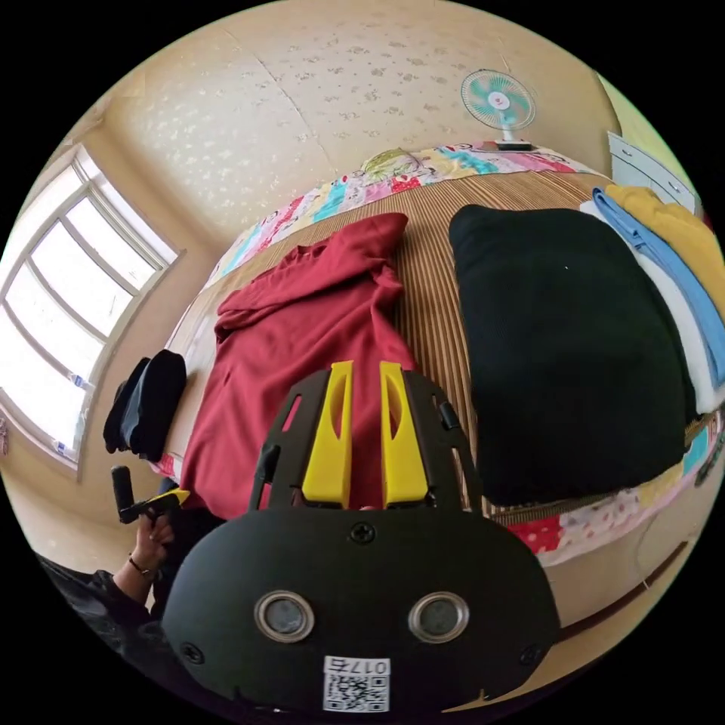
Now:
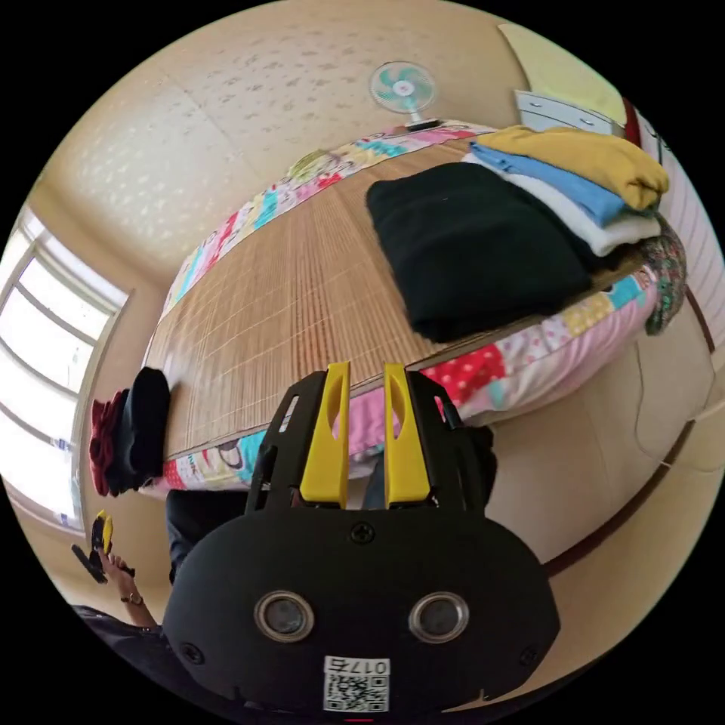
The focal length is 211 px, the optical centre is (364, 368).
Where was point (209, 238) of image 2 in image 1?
[269, 217]
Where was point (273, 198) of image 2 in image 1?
[341, 191]
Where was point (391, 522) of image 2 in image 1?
on the gripper
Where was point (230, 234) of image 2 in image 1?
[289, 220]
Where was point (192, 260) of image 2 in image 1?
[248, 236]
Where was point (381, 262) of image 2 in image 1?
[456, 326]
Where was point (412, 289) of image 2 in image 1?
[500, 432]
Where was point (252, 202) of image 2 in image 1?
[319, 189]
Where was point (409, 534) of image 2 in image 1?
on the gripper
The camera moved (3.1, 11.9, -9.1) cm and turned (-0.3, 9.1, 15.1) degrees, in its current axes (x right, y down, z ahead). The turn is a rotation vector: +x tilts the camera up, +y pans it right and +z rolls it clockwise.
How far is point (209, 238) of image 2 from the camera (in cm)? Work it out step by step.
In image 1: (269, 217)
Lens distortion: too large to triangulate
Estimated depth: about 122.4 cm
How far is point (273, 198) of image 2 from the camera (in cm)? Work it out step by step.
In image 1: (341, 191)
Lens distortion: too large to triangulate
Estimated depth: about 93.6 cm
